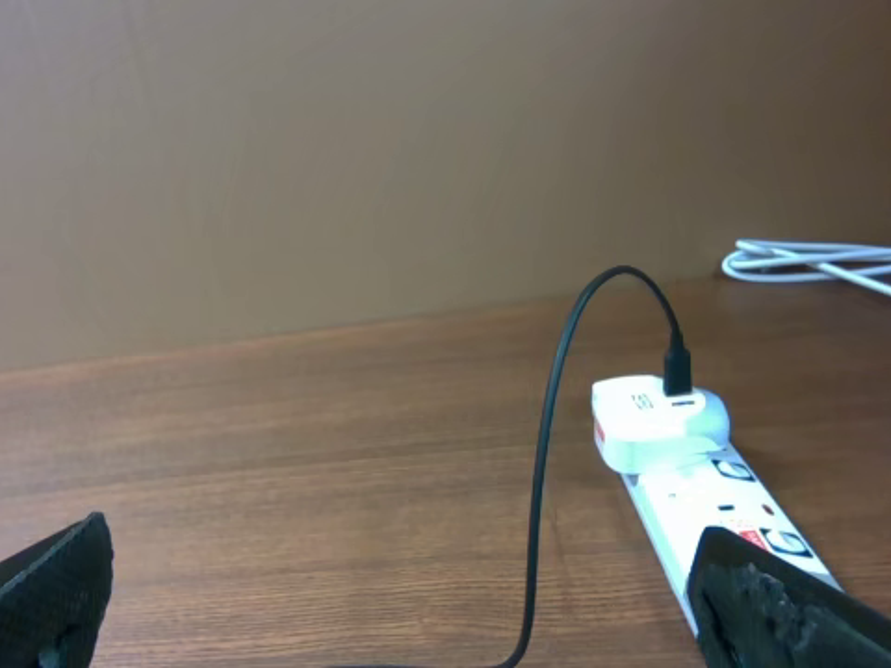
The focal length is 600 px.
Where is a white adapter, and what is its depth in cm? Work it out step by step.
Pixel: (661, 435)
Edges: (643, 522), (750, 467)
Apparent size = sqrt((750 - 643)^2 + (522 - 467)^2) = 120 px
True size ≈ 6.9 cm
Depth = focal length * true size / apparent size = 600 * 6.9 / 120 = 34.5 cm
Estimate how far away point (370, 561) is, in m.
0.340
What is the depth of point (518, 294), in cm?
62.8
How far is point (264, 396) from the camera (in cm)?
52.8
